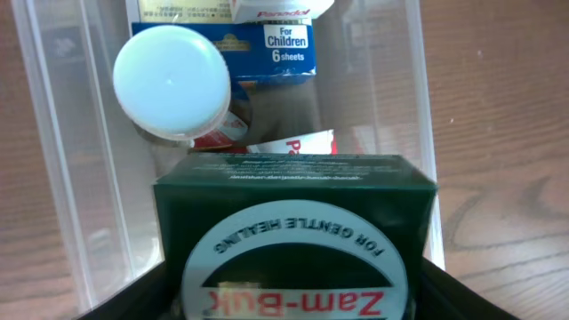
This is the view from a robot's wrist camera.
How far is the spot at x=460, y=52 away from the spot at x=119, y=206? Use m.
0.277 meters
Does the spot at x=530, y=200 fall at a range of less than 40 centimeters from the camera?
yes
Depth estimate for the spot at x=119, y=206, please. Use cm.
17.7 centimeters
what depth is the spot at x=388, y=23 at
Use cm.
21.6 centimeters
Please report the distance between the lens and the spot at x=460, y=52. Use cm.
23.2 centimeters
